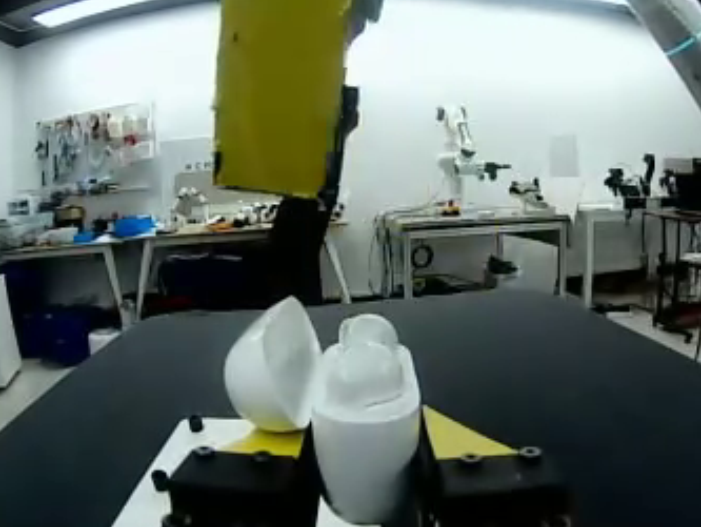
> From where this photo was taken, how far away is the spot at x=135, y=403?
It's 39 cm away.
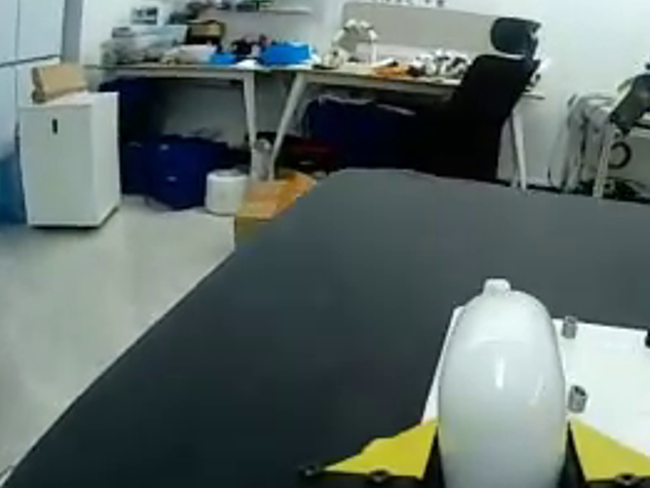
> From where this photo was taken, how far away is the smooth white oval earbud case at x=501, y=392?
It's 10 cm away.
